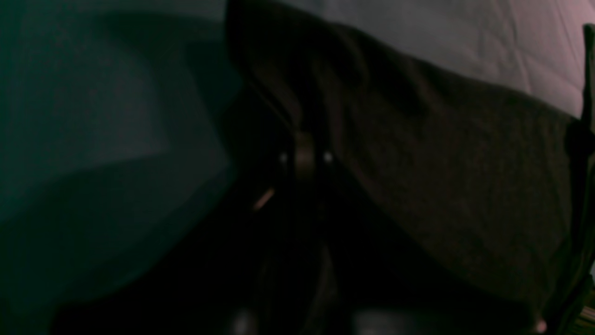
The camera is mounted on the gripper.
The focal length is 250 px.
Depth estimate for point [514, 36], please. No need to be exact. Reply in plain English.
The range from the camera to point [514, 36] is 0.21 m.

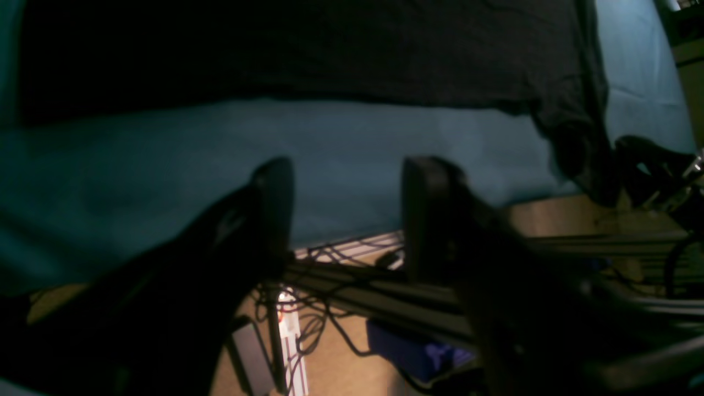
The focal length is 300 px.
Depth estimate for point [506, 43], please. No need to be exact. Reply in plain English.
The range from the camera to point [506, 43] is 0.36 m.

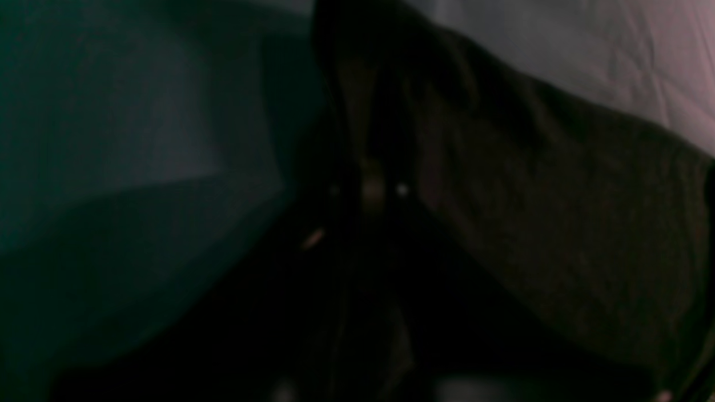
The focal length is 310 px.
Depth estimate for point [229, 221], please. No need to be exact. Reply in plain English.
The range from the camera to point [229, 221] is 0.12 m.

